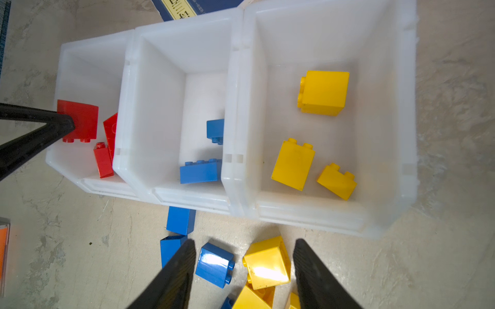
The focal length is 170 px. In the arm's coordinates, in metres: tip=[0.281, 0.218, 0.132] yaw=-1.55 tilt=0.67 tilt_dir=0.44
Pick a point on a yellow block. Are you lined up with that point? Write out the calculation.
Yellow block: pixel (296, 156)
Where the gripper would land if lowered straight down: (268, 218)
Offset right in the image ≈ 0.028 m
Offset up in the image ≈ 0.056 m
Image right, in the arm's axes = (cos(yaw), sin(yaw)) = (cos(-1.55), sin(-1.55)) = (0.021, -1.000)
Image up, in the arm's axes = (-sin(yaw), cos(yaw)) = (1.000, 0.021)
Move = offset right * image right + offset up * image up = 0.028 * (0.021, -1.000) + 0.056 * (1.000, 0.021) = (0.057, -0.027) m
Goal = tip + move = (0.281, 0.218) + (0.057, -0.027) = (0.338, 0.191) m
Distance to move = sqrt(0.057^2 + (-0.027)^2) = 0.063 m
Lined up (within 0.02 m)? 0.063 >= 0.02, so no
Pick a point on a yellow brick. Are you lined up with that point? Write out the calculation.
Yellow brick: pixel (341, 183)
Where the gripper would land if lowered straight down: (268, 218)
Offset right in the image ≈ 0.070 m
Offset up in the image ≈ 0.031 m
Image right, in the arm's axes = (cos(yaw), sin(yaw)) = (cos(-1.55), sin(-1.55)) = (0.021, -1.000)
Image up, in the arm's axes = (-sin(yaw), cos(yaw)) = (1.000, 0.021)
Move = offset right * image right + offset up * image up = 0.070 * (0.021, -1.000) + 0.031 * (1.000, 0.021) = (0.032, -0.069) m
Goal = tip + move = (0.281, 0.218) + (0.032, -0.069) = (0.313, 0.149) m
Distance to move = sqrt(0.032^2 + (-0.069)^2) = 0.076 m
Lined up (within 0.02 m)? 0.076 >= 0.02, so no
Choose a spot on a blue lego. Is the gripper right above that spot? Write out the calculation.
Blue lego: pixel (215, 262)
Where the gripper would land if lowered straight down: (268, 218)
Offset right in the image ≈ -0.069 m
Offset up in the image ≈ -0.057 m
Image right, in the arm's axes = (cos(yaw), sin(yaw)) = (cos(-1.55), sin(-1.55)) = (0.021, -1.000)
Image up, in the arm's axes = (-sin(yaw), cos(yaw)) = (1.000, 0.021)
Move = offset right * image right + offset up * image up = -0.069 * (0.021, -1.000) + (-0.057) * (1.000, 0.021) = (-0.058, 0.068) m
Goal = tip + move = (0.281, 0.218) + (-0.058, 0.068) = (0.223, 0.286) m
Distance to move = sqrt((-0.058)^2 + 0.068^2) = 0.089 m
Lined up (within 0.02 m)? 0.089 >= 0.02, so no
